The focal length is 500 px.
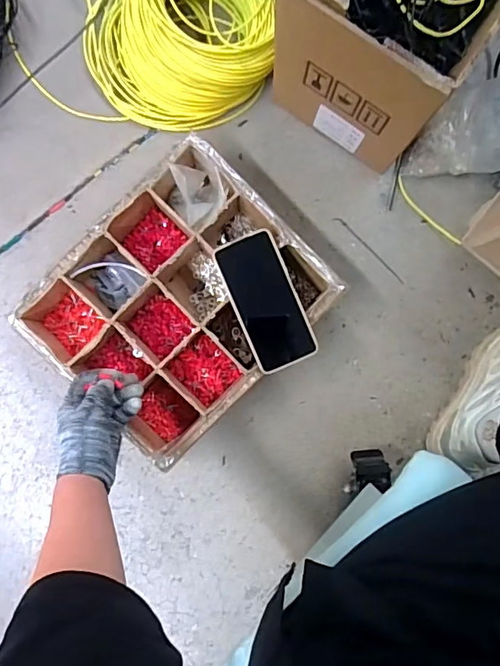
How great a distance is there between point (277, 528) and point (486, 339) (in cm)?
40.6

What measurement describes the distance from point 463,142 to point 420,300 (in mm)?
212

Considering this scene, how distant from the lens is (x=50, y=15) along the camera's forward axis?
72.1cm

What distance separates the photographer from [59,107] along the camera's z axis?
2.313ft

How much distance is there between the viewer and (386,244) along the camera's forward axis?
28.58 inches

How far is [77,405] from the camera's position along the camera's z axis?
54.1 centimetres

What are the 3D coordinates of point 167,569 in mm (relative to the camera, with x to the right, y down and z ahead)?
(-121, 346, 707)

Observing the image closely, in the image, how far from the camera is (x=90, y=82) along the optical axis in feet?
2.338

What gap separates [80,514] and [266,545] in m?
0.351

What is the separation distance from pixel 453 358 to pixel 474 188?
0.245 metres

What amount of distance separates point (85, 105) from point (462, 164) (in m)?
0.528

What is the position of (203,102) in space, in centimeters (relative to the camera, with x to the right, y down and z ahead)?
(-6.3, -31.1, 68.8)

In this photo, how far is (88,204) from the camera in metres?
0.718

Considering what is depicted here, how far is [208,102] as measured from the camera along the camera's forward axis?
68.8cm

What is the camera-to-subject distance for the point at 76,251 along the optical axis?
0.621 m

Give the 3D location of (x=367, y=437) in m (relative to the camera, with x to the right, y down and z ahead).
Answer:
(0.171, 0.152, 0.717)

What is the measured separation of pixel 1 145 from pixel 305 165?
1.403 ft

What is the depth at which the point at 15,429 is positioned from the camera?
2.314ft
